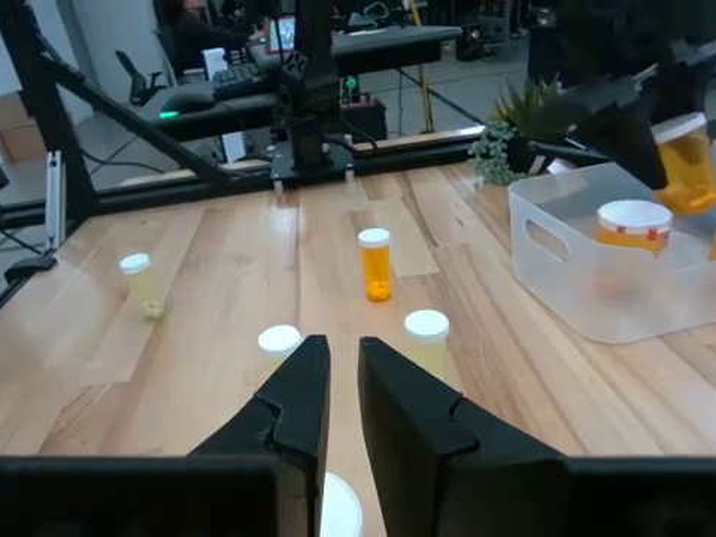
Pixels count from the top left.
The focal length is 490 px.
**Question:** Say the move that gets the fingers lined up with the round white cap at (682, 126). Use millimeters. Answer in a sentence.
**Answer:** Translate 260 millimeters to the right and 32 millimeters up.

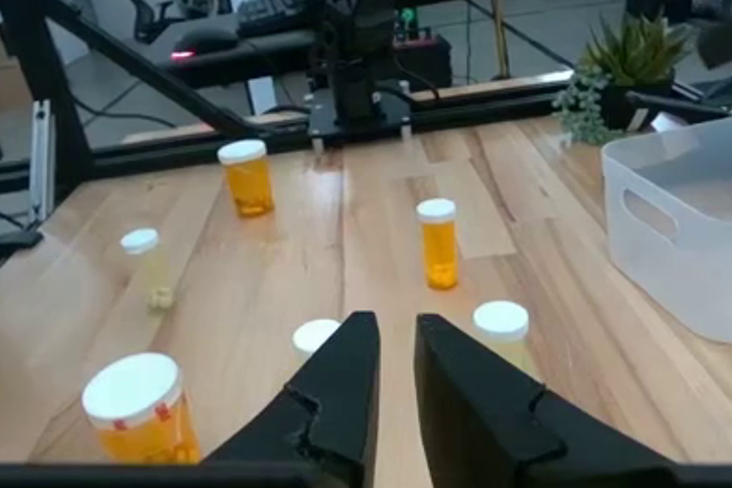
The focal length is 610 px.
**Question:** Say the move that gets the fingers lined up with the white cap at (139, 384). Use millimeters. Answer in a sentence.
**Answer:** Translate 109 millimeters to the left and 109 millimeters down.

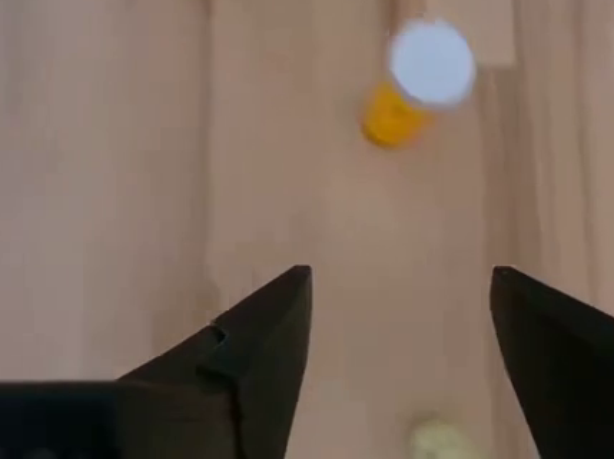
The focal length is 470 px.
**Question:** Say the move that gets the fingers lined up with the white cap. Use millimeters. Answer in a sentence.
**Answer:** Translate 9 millimeters to the right and 48 millimeters up.

